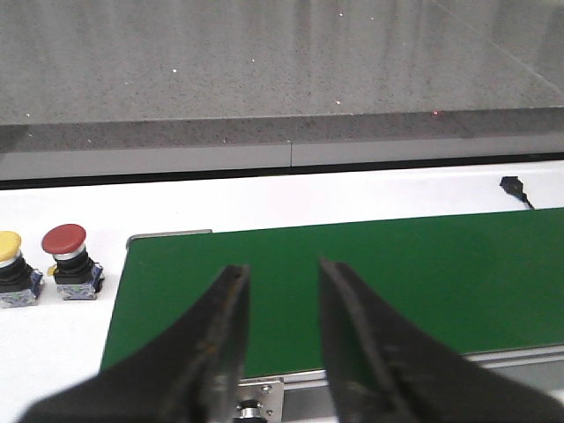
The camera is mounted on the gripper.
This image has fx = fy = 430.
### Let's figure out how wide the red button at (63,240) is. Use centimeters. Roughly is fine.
Approx. 4 centimeters.

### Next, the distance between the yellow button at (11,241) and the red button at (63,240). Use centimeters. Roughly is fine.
Approx. 5 centimeters.

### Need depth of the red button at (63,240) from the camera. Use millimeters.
Approx. 402 millimeters.

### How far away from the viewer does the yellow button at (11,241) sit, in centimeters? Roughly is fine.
Approx. 40 centimeters.

